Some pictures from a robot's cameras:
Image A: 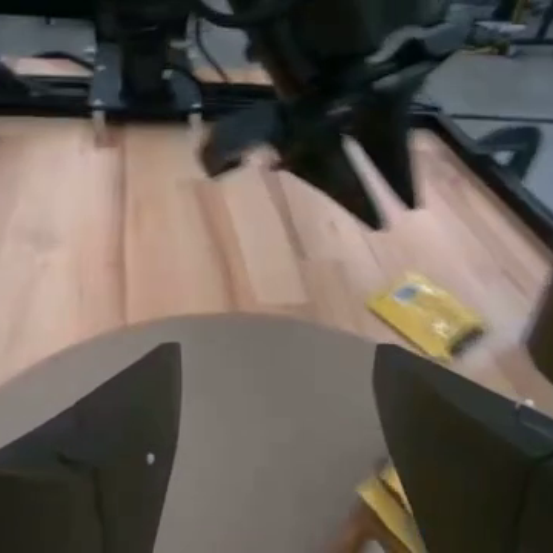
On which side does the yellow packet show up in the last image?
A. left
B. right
B. right
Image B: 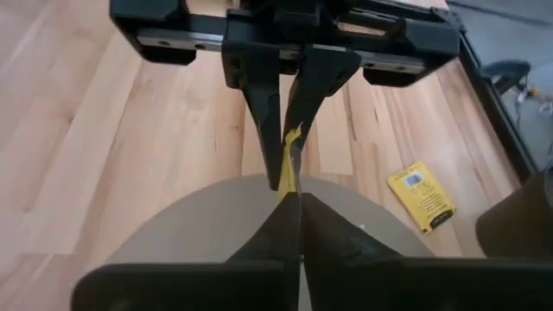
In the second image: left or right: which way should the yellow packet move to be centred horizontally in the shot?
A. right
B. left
B. left
